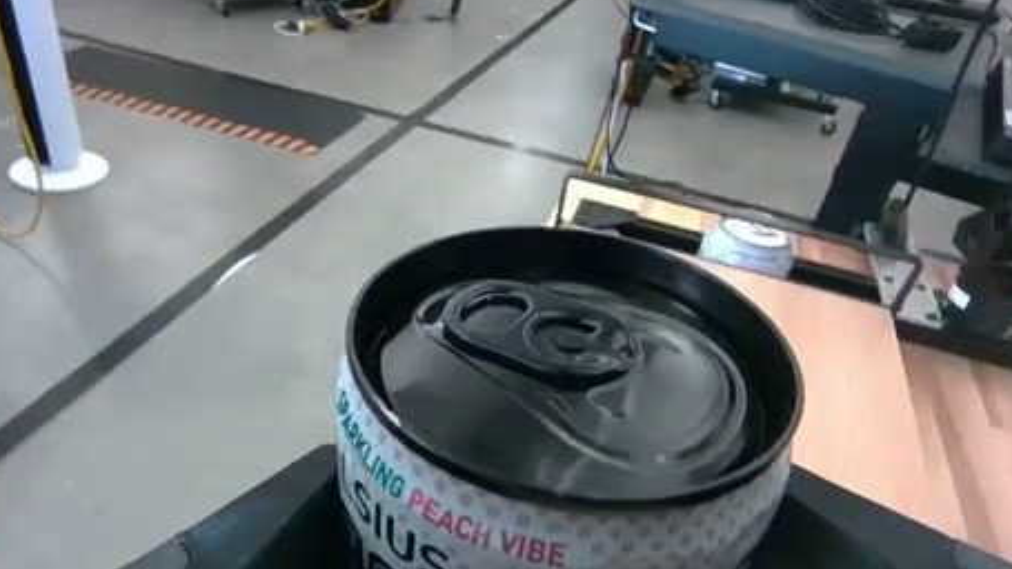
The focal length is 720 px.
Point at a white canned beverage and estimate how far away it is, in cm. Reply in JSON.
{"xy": [561, 481], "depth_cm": 7.7}
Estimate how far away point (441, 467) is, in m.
0.075
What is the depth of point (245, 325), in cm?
193.3
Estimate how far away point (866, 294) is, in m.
0.688
